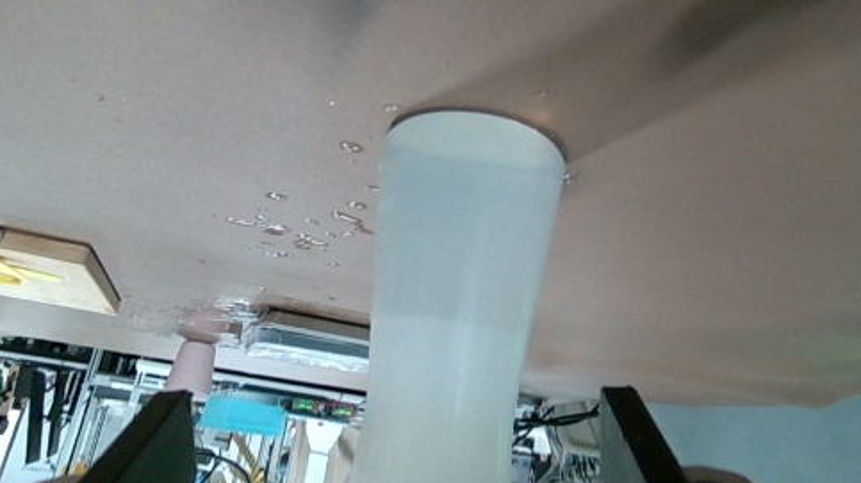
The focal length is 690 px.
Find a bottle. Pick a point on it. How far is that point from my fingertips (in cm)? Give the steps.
Where the fingertips would meet: at (399, 396), depth ≈ 16.4 cm
Bottle: at (459, 323), depth ≈ 22.2 cm
Forward = object depth - fingertip depth = 22.2 - 16.4 = 5.8 cm
Right of the fingertips ≈ 1.5 cm
Down from the fingertips ≈ -0.2 cm
Straight-line distance = sqrt(forward^2 + right^2 + down^2) = sqrt(5.8^2 + 1.5^2 + (-0.2)^2) = 6.0 cm
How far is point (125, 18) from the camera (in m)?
0.219
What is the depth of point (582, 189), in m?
0.302
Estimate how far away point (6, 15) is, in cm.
22.7
